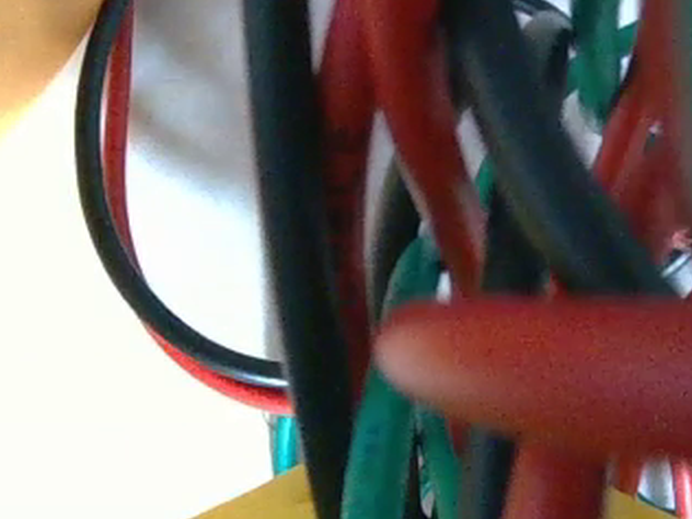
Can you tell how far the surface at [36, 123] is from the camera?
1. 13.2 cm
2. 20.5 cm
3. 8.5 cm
1. 13.2 cm
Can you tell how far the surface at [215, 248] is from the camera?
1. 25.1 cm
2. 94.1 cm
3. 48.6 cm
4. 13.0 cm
4. 13.0 cm
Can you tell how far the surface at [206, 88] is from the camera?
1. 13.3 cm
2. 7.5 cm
1. 13.3 cm
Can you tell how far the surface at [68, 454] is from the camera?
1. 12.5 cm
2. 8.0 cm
1. 12.5 cm
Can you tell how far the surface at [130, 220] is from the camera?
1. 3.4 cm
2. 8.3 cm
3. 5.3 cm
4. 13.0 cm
4. 13.0 cm
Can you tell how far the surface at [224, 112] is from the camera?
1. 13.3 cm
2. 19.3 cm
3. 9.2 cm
1. 13.3 cm
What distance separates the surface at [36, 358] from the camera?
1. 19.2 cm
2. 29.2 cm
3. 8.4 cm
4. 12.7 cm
4. 12.7 cm
